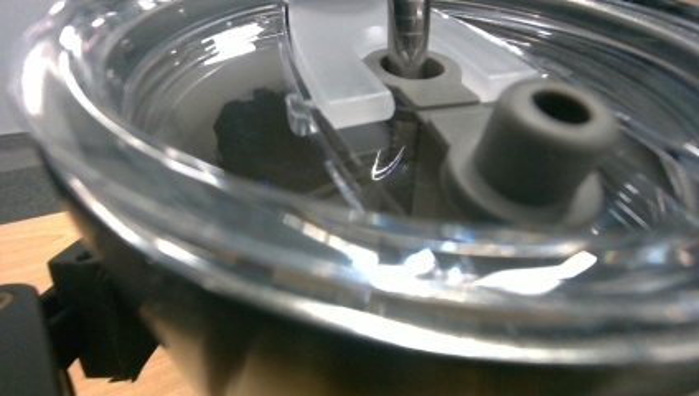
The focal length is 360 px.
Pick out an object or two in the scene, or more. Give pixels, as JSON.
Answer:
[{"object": "clear lid", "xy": [205, 106]}]

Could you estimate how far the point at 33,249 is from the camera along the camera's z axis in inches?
13.76
